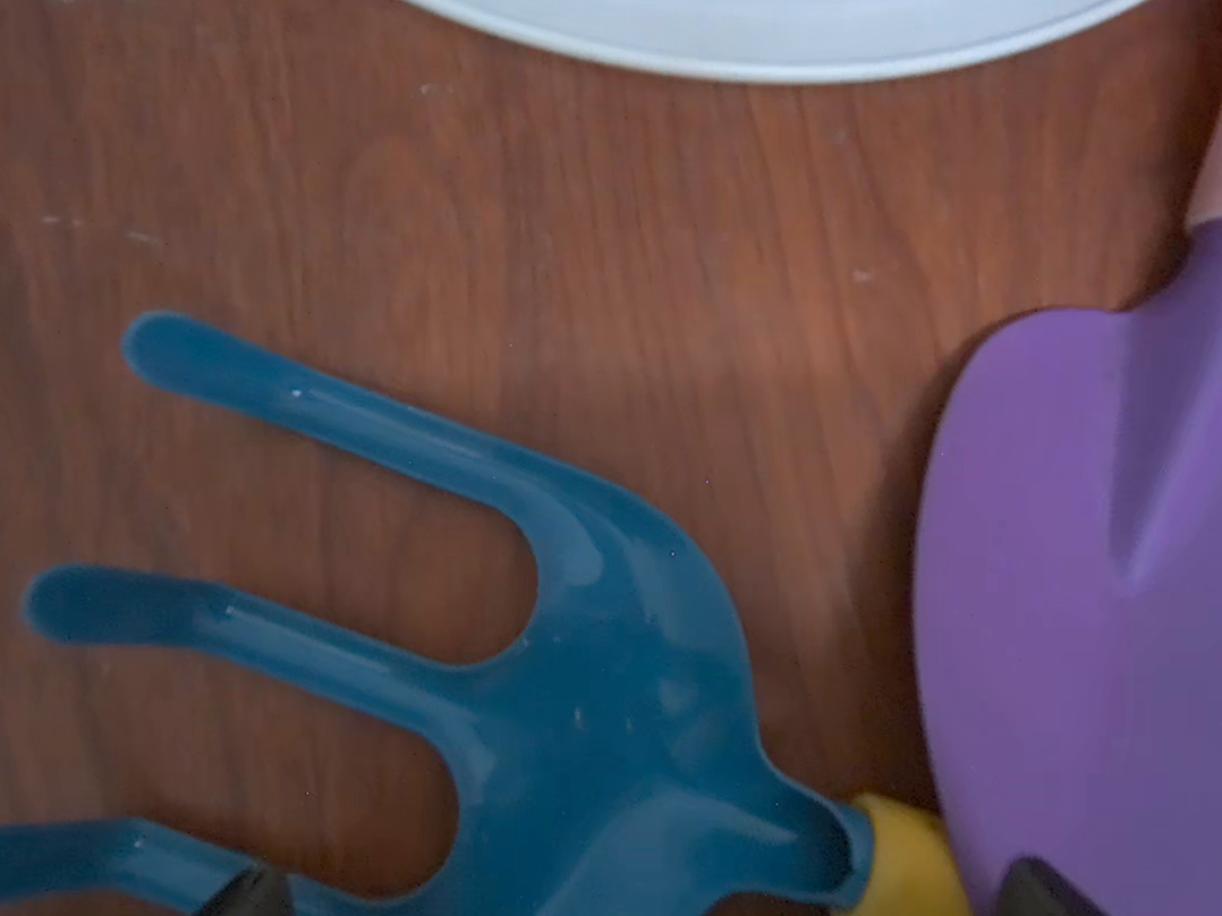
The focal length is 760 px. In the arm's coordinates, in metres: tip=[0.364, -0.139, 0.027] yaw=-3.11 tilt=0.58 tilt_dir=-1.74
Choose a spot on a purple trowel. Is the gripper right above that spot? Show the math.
Purple trowel: pixel (1172, 539)
Where the gripper would land: (636, 858)
Gap right in the picture ≈ 0.083 m
Gap up in the picture ≈ 0.040 m
Picture right, in the arm's axes = (cos(yaw), sin(yaw)) = (cos(-3.11), sin(-3.11)) = (-1.000, -0.032)
Picture up, in the arm's axes = (-sin(yaw), cos(yaw)) = (0.032, -1.000)
Move = gap right × picture right + gap up × picture up = 0.083 × (-1.000, -0.032) + 0.040 × (0.032, -1.000) = (-0.082, -0.043) m
Goal = tip + move = (0.364, -0.139) + (-0.082, -0.043) = (0.282, -0.182) m
Distance to move = √((-0.082)² + (-0.043)²) = 0.093 m
Lined up (within 0.02 m)? 0.093 ≥ 0.02, so no
